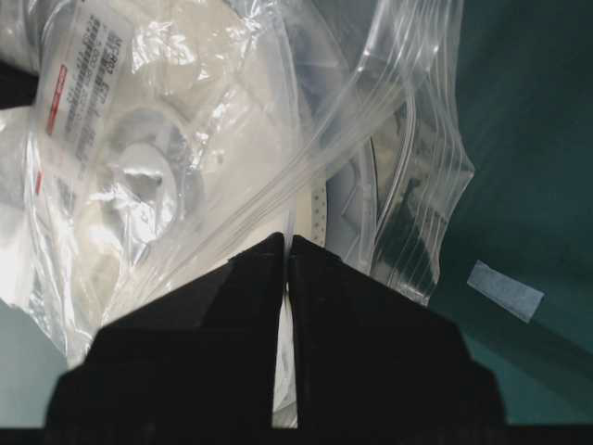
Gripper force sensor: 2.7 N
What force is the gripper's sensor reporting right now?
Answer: 2.7 N
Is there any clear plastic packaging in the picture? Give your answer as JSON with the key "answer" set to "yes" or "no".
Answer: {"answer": "yes"}
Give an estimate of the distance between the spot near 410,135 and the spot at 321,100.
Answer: The real-world distance between the spot near 410,135 and the spot at 321,100 is approximately 1.1 in.
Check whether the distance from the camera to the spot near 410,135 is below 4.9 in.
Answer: No
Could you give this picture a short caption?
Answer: Round item in a clear plastic bag
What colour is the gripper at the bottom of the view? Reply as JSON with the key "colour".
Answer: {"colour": "black"}
